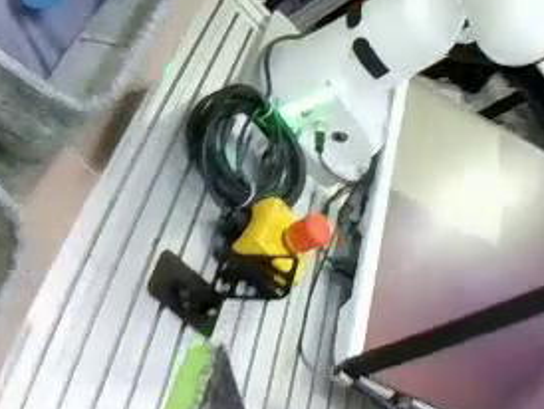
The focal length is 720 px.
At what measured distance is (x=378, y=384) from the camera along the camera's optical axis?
30.51 inches

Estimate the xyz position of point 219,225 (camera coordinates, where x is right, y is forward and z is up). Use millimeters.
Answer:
(-58, 788, -23)

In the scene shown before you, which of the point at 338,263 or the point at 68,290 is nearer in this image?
the point at 68,290

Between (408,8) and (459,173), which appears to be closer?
(408,8)

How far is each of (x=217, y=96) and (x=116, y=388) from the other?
0.357 m

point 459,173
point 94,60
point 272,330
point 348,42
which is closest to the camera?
point 94,60

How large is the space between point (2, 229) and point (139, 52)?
13.5cm

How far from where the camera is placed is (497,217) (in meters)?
1.060

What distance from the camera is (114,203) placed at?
2.276 feet

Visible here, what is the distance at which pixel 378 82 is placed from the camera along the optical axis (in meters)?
0.892

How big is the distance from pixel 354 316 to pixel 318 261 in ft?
0.309

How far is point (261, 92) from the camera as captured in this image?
3.014 feet

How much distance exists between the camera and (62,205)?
1.586ft

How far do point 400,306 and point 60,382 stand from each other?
0.443m

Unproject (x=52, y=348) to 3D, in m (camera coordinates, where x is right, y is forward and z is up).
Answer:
(-0.188, 0.584, -0.121)

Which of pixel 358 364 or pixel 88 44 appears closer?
pixel 88 44

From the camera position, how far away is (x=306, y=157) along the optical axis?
0.910 m

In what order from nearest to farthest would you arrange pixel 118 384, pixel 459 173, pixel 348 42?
pixel 118 384 → pixel 348 42 → pixel 459 173

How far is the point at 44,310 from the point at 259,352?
254 mm

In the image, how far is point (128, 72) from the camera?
41.1cm

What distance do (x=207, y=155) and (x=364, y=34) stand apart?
0.246 metres

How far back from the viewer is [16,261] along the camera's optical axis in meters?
0.346

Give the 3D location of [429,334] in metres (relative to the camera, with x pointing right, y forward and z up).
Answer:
(0.137, 0.619, -0.117)
